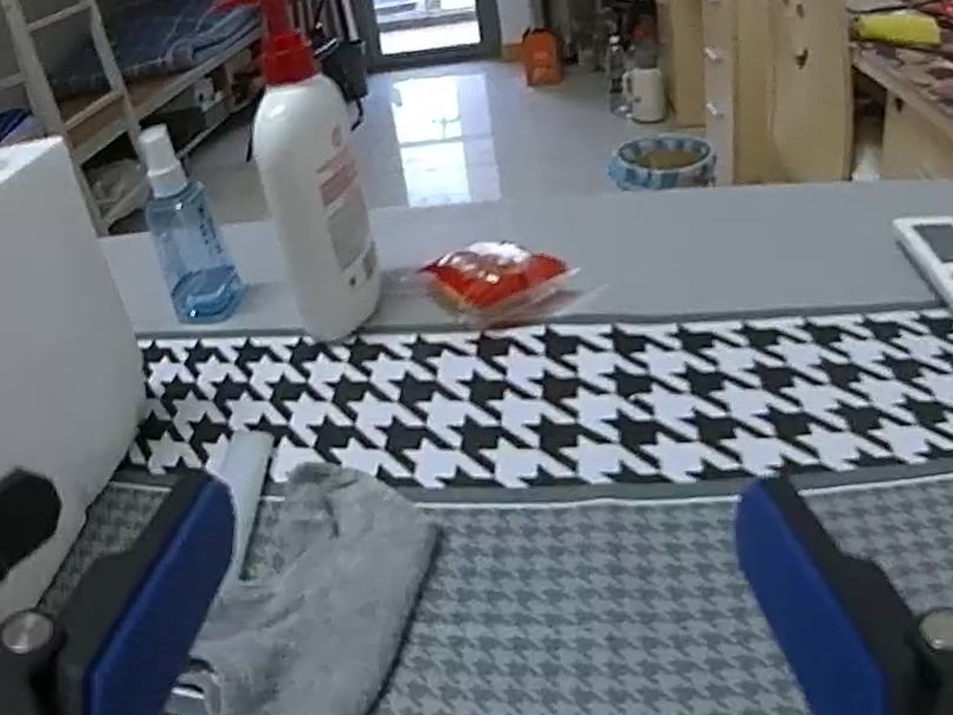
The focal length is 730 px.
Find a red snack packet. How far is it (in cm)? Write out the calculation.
Position in the image: (494, 279)
Opposite edges: (437, 295), (553, 257)
Apparent span = √((553 - 437)² + (295 - 257)²) = 122 px
Real span ≈ 7.1 cm
Depth = focal length · real span / apparent span = 730 · 7.1 / 122 = 42.5 cm
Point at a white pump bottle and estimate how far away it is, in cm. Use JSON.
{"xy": [315, 189], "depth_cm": 37.1}
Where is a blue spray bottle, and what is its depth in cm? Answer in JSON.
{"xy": [186, 238], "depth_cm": 42.9}
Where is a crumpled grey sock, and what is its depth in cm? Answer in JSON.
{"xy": [315, 617], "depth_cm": 24.3}
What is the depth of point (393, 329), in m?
0.420
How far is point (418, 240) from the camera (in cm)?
50.6
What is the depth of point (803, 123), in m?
1.116
